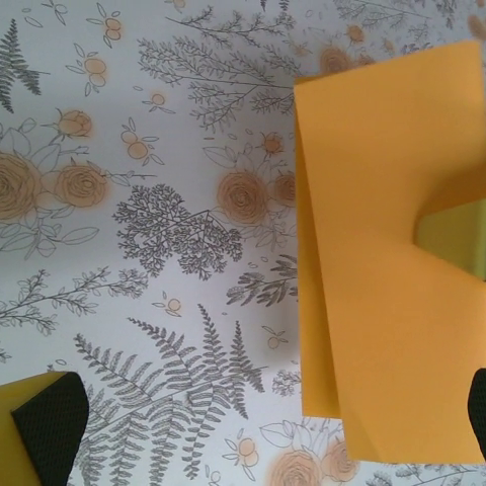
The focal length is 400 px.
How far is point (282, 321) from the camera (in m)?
0.278
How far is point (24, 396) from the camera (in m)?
0.077
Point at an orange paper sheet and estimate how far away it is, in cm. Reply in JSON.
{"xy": [403, 326], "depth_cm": 19.1}
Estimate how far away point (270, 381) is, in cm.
26.4
